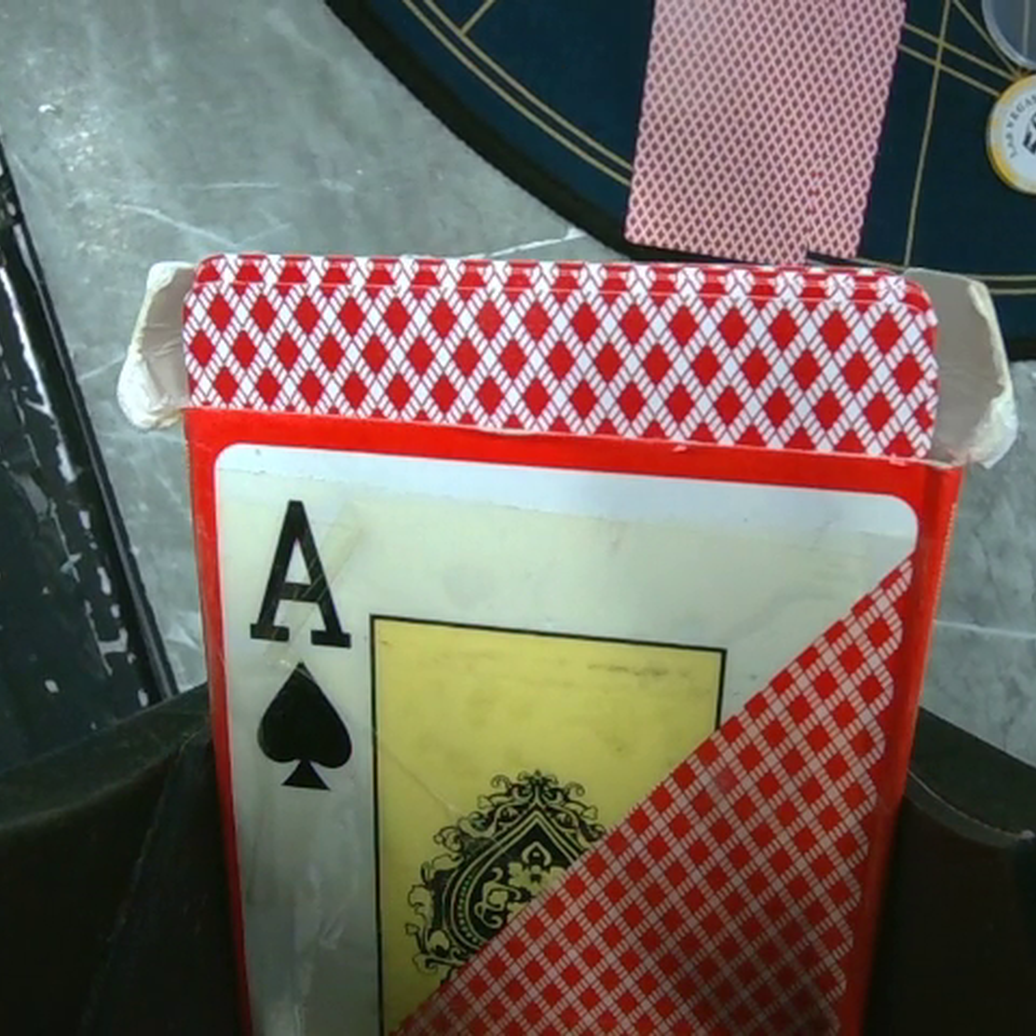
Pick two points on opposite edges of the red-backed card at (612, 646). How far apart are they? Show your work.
Real size ≈ 6.3 cm
Edges: (210, 646), (924, 646)
Size in pixels = 924 - 210 = 714 px
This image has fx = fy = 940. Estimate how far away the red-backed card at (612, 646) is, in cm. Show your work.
Depth = focal length · real size / size in pixels = 940 · 6.3 / 714 = 8.3 cm
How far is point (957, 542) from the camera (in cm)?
35.5
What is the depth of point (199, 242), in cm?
30.2
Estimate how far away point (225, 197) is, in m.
0.30
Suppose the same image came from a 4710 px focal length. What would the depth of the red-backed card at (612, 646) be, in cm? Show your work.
Depth = focal length · real size / size in pixels = 4710 · 6.3 / 714 = 41.6 cm
